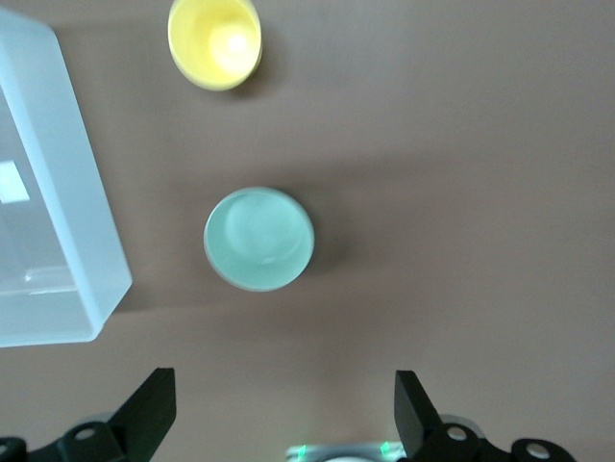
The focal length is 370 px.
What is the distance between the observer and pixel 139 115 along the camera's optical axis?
1.331 ft

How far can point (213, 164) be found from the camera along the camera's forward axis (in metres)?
0.426

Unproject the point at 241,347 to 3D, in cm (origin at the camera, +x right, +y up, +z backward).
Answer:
(-9.8, -16.1, -53.0)

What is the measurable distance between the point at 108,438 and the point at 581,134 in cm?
49.6

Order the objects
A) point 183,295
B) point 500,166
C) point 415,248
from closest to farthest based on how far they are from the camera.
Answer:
point 500,166
point 415,248
point 183,295

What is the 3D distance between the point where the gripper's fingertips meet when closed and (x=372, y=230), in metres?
0.311

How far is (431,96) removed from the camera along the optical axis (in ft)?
1.291

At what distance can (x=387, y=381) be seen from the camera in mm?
550

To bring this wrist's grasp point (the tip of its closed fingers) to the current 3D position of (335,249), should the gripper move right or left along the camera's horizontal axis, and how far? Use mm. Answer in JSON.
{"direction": "right", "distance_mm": 42}

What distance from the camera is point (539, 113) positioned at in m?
0.398

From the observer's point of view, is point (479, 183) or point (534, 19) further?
point (479, 183)

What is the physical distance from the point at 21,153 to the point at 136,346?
0.287 m

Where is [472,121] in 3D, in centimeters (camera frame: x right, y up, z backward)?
(17.6, 12.3, -40.3)

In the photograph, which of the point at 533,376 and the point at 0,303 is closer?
the point at 0,303

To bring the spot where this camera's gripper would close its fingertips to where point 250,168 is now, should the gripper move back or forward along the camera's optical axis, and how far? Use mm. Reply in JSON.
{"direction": "forward", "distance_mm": 263}

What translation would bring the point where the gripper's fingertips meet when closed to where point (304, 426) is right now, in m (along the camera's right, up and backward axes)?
(0.000, -0.243, -0.427)

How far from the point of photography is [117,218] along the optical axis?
456 mm

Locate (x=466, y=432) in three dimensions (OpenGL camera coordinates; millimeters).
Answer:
(43, -55, -102)

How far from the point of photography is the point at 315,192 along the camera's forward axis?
43.8cm

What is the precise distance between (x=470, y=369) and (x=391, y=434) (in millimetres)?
171

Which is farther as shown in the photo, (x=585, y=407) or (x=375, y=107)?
(x=585, y=407)

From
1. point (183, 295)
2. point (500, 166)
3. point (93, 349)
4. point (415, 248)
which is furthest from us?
point (93, 349)

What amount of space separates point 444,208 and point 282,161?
0.200 m

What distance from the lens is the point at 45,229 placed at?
1.507 feet

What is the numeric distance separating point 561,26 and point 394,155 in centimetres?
20.0

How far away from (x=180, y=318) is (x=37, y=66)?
327 millimetres

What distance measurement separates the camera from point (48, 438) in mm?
613
